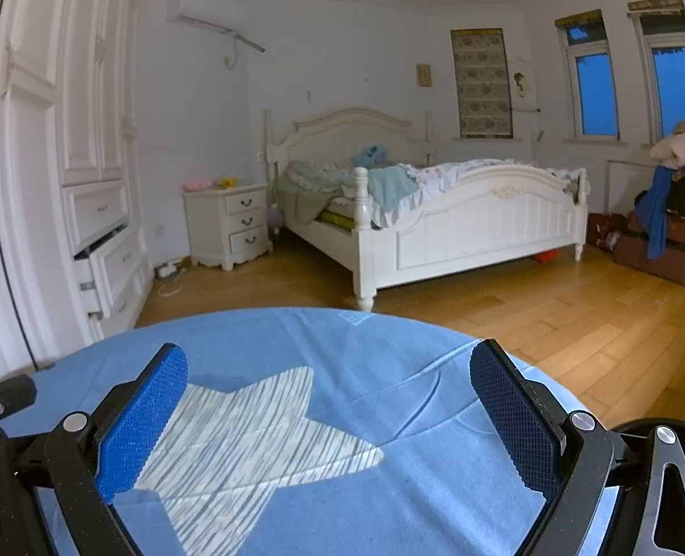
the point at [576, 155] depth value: 117.4 inches
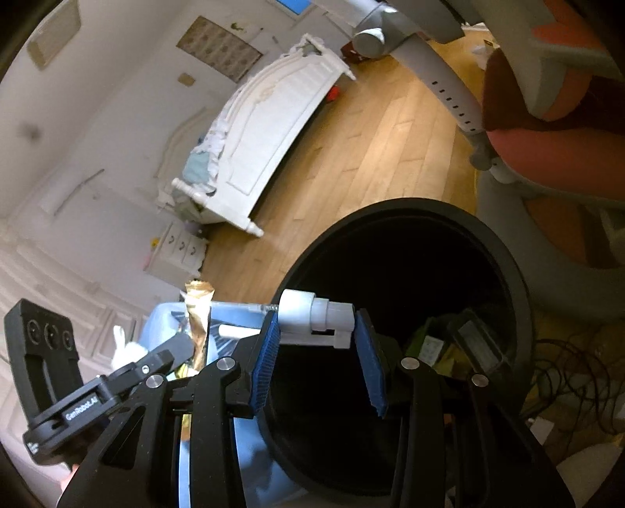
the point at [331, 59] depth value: 70.4 inches
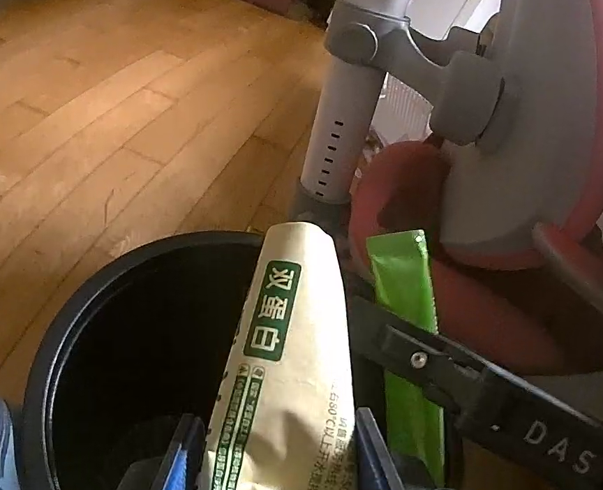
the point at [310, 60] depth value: 74.7 inches
